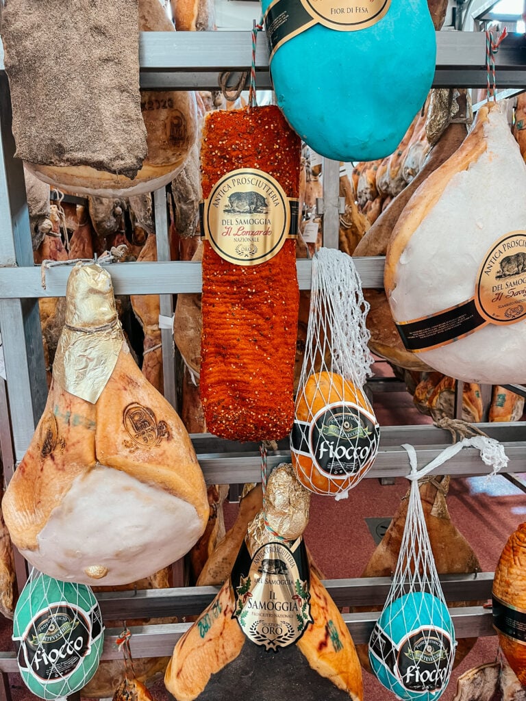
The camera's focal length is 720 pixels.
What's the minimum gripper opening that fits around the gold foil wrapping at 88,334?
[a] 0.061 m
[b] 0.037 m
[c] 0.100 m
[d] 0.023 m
c
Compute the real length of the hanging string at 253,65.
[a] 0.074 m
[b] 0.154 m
b
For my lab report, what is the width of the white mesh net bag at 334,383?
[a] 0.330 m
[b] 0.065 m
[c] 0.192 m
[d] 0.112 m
d
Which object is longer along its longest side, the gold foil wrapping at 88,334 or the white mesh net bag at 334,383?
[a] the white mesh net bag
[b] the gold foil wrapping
a
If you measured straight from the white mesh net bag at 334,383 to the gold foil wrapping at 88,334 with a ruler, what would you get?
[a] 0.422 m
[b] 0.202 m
a
